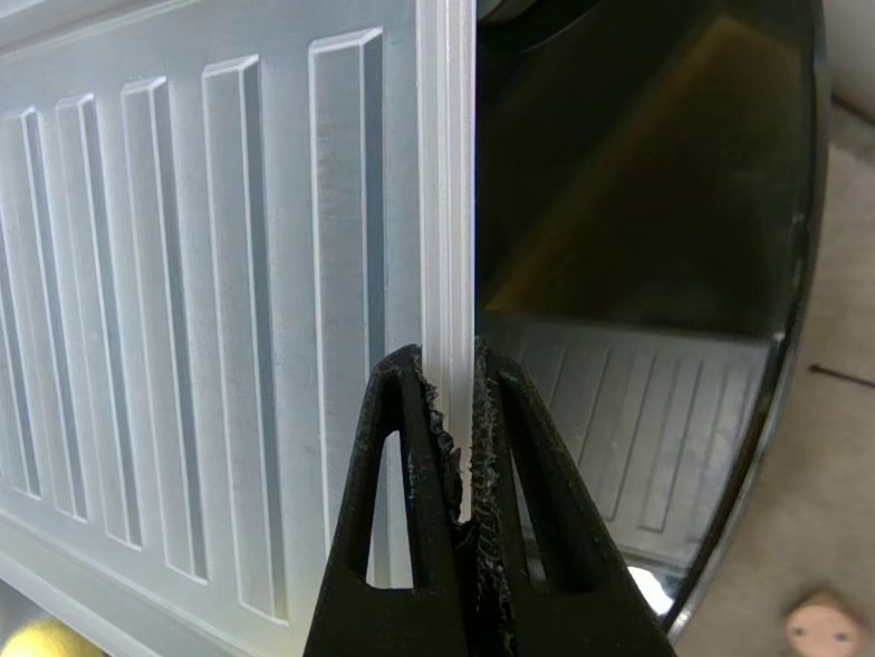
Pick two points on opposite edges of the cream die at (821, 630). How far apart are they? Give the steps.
True span ≈ 5.6 cm
Opposite edges: (799, 653), (848, 604)
Span in the image = sqrt((848 - 799)^2 + (653 - 604)^2) = 69 px
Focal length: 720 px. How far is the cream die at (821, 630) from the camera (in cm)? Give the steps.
Distance from the camera = focal length * true span / span in the image = 720 * 5.6 / 69 = 58.4 cm
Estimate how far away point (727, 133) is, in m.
0.295
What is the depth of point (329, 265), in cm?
17.5
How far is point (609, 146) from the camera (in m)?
0.323
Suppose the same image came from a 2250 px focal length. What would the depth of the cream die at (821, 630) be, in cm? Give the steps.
Distance from the camera = focal length * true span / span in the image = 2250 * 5.6 / 69 = 182.6 cm
